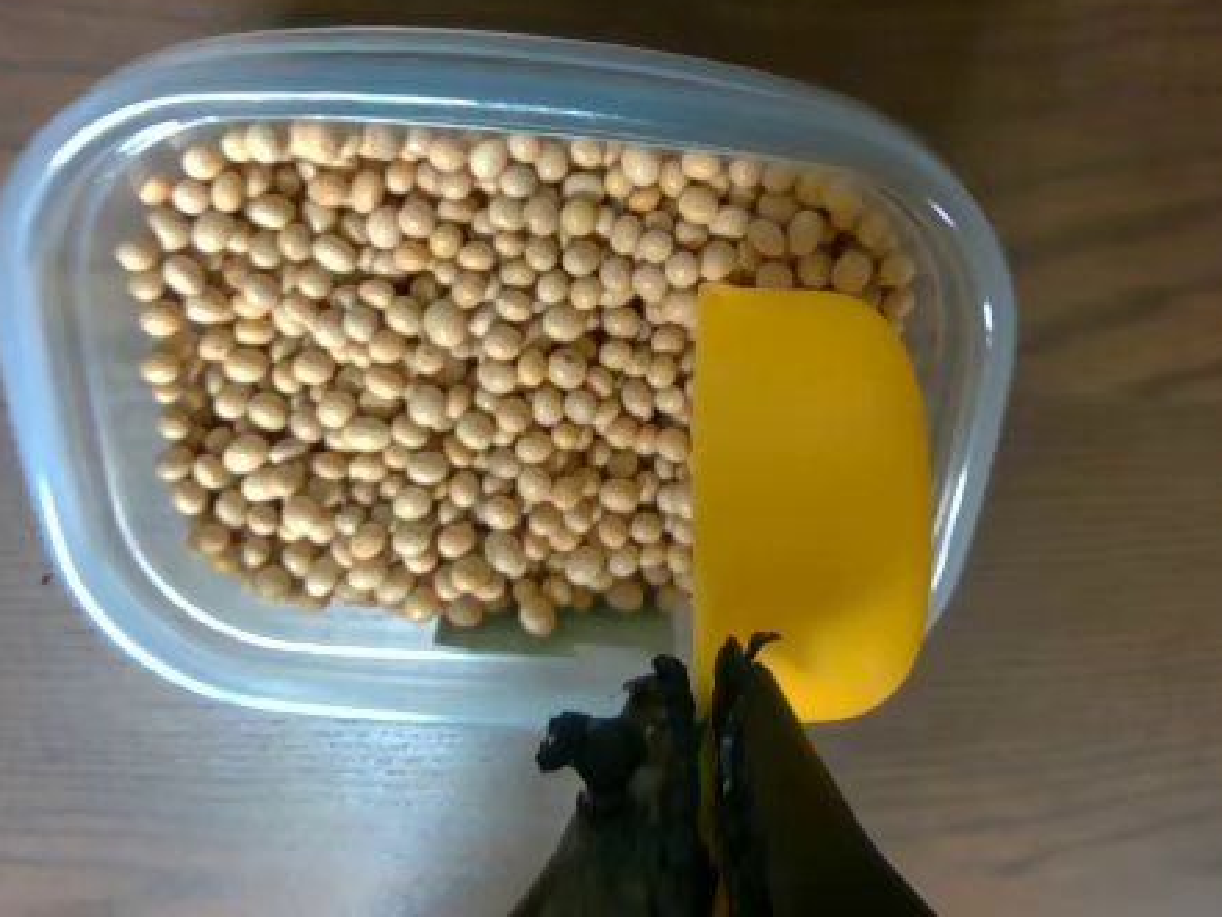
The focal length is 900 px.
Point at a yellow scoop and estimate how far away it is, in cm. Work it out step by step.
Position in the image: (810, 455)
Opposite edges: (811, 292), (811, 718)
Apparent size = 718 - 292 = 426 px
Actual size ~ 5.7 cm
Depth = focal length * actual size / apparent size = 900 * 5.7 / 426 = 12.0 cm
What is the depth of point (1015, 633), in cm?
26.6
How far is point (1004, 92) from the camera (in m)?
0.20
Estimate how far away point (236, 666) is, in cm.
16.6
